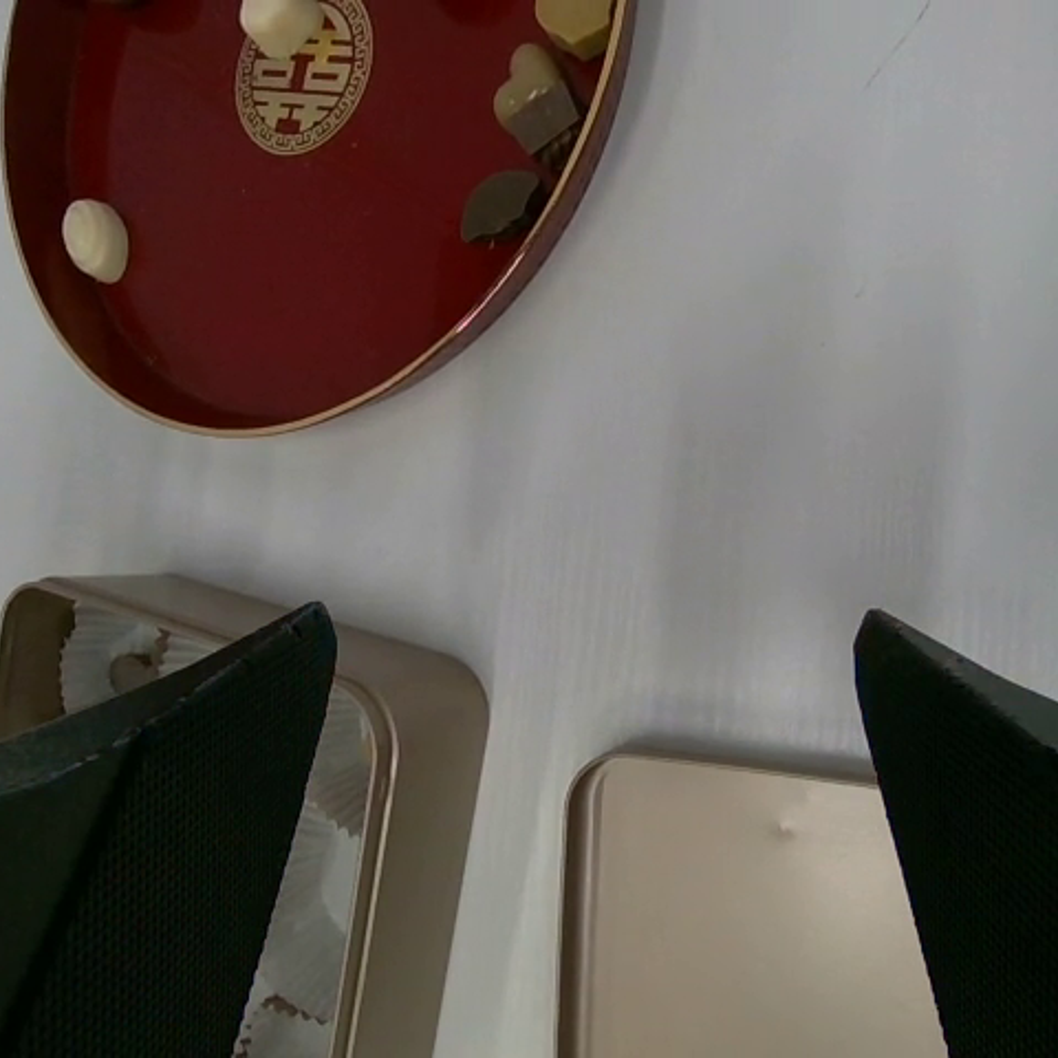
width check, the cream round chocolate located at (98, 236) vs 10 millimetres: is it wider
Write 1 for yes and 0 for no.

1

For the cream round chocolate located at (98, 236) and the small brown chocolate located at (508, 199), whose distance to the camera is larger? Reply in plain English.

Between the small brown chocolate located at (508, 199) and the cream round chocolate located at (98, 236), the one that lies farther from the camera is the cream round chocolate.

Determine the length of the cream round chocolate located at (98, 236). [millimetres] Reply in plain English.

Along its longest axis, the cream round chocolate located at (98, 236) measures 37 millimetres.

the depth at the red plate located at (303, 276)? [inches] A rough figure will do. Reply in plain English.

From the viewpoint of this photo, the red plate located at (303, 276) is 13 inches away.

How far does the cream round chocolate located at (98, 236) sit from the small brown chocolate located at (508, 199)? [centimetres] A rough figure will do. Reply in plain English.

The vector from the small brown chocolate located at (508, 199) to the cream round chocolate located at (98, 236) has a length of 21 centimetres.

